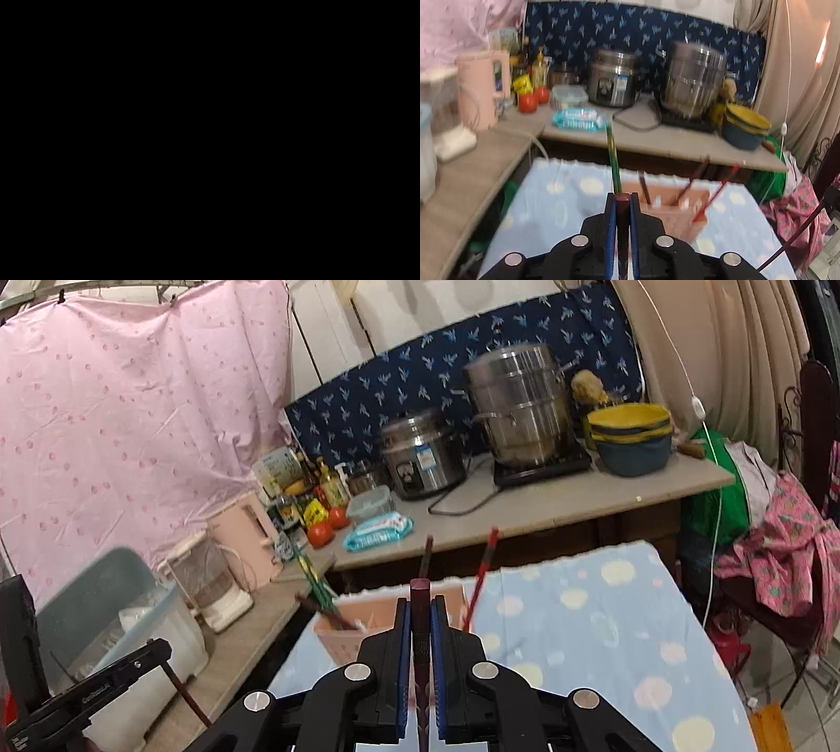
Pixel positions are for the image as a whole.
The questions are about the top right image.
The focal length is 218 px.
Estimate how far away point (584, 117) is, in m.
0.780
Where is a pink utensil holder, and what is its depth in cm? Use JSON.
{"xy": [671, 210], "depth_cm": 32.3}
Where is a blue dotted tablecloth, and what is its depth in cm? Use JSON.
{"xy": [559, 213], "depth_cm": 44.4}
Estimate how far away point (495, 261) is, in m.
0.303
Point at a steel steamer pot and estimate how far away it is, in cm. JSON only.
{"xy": [693, 79], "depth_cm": 85.1}
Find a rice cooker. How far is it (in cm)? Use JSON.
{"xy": [613, 83], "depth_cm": 93.8}
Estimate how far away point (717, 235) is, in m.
0.460
